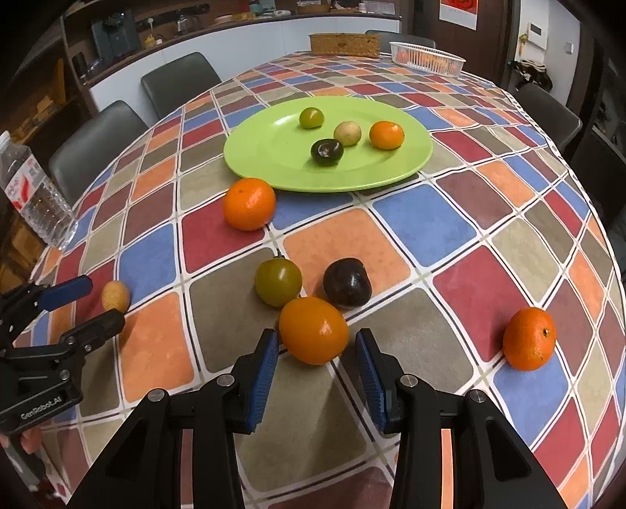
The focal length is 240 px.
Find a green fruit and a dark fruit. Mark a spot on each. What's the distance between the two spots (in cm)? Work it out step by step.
Green fruit: pixel (279, 276), depth ~ 13.2 cm
Dark fruit: pixel (346, 285), depth ~ 12.7 cm
Difference in the image plane ~ 3.7 cm
Depth difference = 13.2 - 12.7 = 0.5 cm
Total distance = sqrt(difference in the image plane**2 + depth difference**2) = sqrt(3.7**2 + 0.5**2) = 3.7 cm
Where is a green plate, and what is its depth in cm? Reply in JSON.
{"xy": [268, 147], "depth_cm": 23.6}
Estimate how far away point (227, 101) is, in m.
0.378
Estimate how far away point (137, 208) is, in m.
0.219
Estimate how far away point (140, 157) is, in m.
0.300
